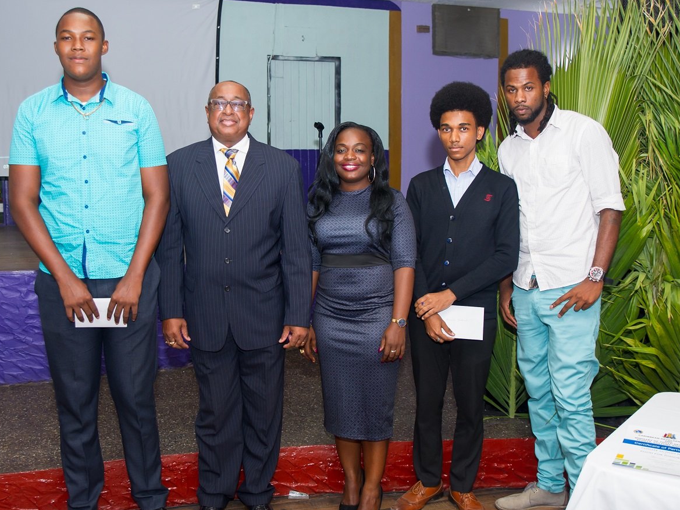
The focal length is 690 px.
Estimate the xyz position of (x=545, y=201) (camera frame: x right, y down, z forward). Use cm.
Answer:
(69, -18, 235)

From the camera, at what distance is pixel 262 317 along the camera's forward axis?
2242mm

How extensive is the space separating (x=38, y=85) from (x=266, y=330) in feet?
19.6

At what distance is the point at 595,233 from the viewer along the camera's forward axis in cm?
237

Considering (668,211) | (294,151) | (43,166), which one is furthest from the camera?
(294,151)

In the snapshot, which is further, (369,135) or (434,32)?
(434,32)

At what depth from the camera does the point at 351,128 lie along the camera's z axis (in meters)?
2.27

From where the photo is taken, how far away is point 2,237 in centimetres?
598

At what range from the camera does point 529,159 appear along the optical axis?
7.87 feet

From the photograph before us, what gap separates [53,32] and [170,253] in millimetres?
5743

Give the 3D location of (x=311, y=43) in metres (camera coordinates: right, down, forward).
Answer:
(-0.34, -2.49, 8.09)

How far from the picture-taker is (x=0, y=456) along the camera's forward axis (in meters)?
2.69

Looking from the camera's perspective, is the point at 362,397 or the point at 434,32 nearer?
the point at 362,397

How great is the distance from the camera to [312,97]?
8.16 metres

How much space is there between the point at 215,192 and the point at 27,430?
5.20ft

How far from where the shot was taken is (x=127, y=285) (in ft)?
6.90

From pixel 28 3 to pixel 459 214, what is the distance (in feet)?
20.6

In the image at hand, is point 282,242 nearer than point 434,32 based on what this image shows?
Yes

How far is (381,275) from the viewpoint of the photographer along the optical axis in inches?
90.0

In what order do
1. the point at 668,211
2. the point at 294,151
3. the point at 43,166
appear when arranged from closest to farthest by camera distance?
the point at 43,166
the point at 668,211
the point at 294,151

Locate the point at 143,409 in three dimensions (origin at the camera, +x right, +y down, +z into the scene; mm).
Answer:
(-637, 500, 2248)

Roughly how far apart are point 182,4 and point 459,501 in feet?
21.4

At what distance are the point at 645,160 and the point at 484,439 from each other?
1385 millimetres
